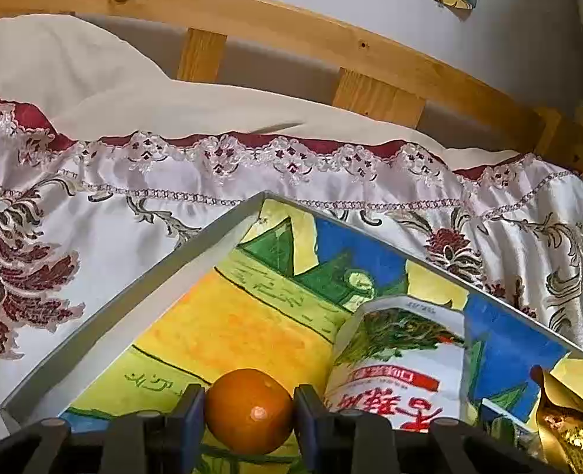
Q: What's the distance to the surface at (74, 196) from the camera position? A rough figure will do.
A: 0.32 metres
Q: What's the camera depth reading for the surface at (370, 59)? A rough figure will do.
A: 0.50 metres
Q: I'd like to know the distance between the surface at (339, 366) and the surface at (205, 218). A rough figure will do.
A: 0.19 metres
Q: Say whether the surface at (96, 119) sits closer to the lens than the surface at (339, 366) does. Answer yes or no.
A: no
